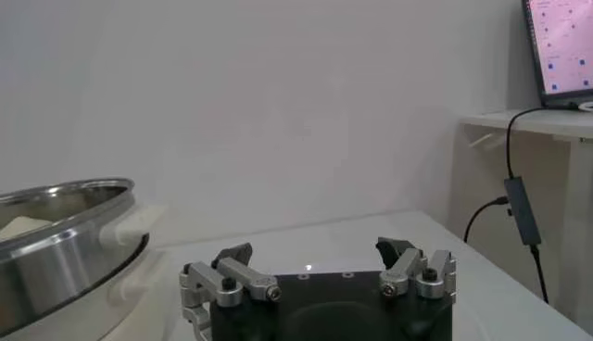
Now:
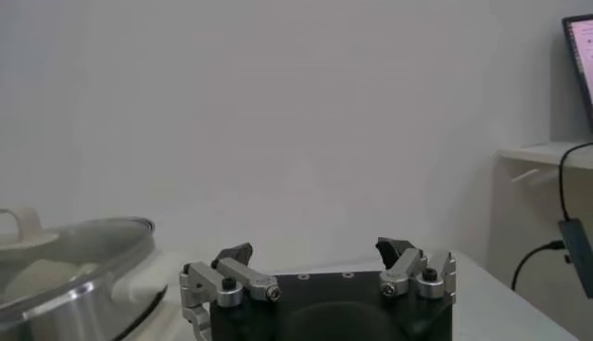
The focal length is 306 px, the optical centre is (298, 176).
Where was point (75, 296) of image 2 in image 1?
[59, 240]
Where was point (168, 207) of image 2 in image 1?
[142, 171]
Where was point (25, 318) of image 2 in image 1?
[13, 257]
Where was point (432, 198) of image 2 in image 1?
[397, 162]
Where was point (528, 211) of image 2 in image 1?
[483, 174]
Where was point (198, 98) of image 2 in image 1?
[169, 61]
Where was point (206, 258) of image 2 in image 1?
[182, 221]
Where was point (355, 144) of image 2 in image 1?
[326, 109]
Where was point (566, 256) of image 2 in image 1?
[509, 209]
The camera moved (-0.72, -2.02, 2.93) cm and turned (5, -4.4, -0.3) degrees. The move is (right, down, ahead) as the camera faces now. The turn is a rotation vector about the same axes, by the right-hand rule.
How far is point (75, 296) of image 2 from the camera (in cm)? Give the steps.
Match in image 1: (59, 240)
Lens distortion: small
Without the rotation = (59, 240) rotated by (-5, 4.4, 0.3) degrees = (90, 263)
Parallax in y = 263 - 296 = -33 px
Pixels from centre = 263 - 176 = 87 px
Depth = (focal length * move down - pixels from centre * move ahead) / parallax = (306 * (-2.02) - 87 * 2.93) / (-33) = (-618.12 - 254.91) / (-33) = -873.03 / (-33) = 26.5 cm
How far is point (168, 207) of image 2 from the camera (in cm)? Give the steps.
Match in image 1: (142, 171)
Lens distortion: small
Without the rotation = (142, 171) rotated by (-5, 4.4, 0.3) degrees = (170, 197)
Parallax in y = 197 - 207 = -10 px
Pixels from centre = 197 - 176 = 21 px
Depth = (focal length * move down - pixels from centre * move ahead) / parallax = (306 * (-2.02) - 21 * 2.93) / (-10) = (-618.12 - 61.53) / (-10) = -679.65 / (-10) = 68.0 cm
